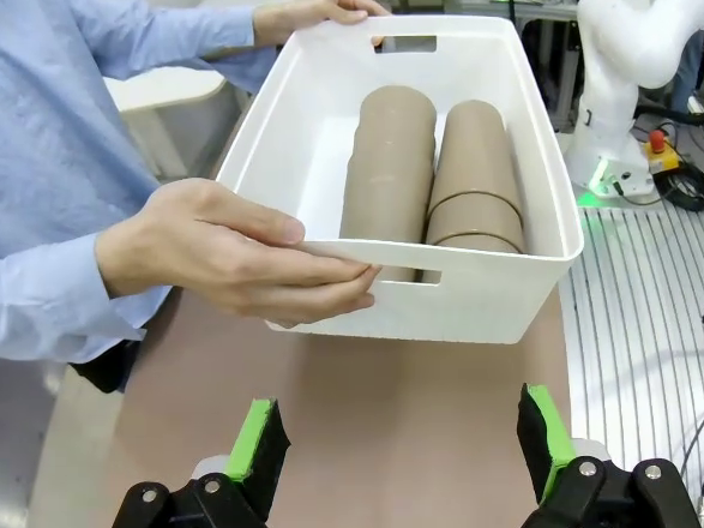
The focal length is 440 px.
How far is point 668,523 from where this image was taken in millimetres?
59

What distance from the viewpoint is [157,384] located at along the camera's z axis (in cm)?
55.5

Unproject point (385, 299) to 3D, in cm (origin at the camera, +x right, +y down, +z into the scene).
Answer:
(2.4, 2.5, 30.4)

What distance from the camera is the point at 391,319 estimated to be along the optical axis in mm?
328

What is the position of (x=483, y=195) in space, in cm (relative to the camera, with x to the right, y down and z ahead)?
(10.3, -5.4, 32.7)

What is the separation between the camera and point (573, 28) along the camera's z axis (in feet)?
5.13

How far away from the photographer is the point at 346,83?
0.52m

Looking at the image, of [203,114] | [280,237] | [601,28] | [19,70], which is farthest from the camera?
[203,114]

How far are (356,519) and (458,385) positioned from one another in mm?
198

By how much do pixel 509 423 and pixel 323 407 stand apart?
0.22 meters

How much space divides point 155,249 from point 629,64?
73.2 centimetres

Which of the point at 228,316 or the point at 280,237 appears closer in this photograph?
the point at 280,237

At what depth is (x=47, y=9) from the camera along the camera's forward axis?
392 mm

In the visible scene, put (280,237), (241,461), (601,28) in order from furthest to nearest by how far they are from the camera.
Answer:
1. (601,28)
2. (280,237)
3. (241,461)

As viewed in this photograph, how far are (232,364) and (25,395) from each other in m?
1.75

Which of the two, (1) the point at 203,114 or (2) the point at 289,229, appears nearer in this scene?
(2) the point at 289,229

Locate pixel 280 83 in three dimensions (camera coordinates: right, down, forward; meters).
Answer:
(-0.074, -0.187, 0.421)

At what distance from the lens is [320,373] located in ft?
1.76

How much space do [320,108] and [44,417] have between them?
1833mm

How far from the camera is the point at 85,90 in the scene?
18.93 inches

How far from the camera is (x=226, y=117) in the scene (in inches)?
99.19

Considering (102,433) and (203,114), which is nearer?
(102,433)

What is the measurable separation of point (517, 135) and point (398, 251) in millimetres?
227
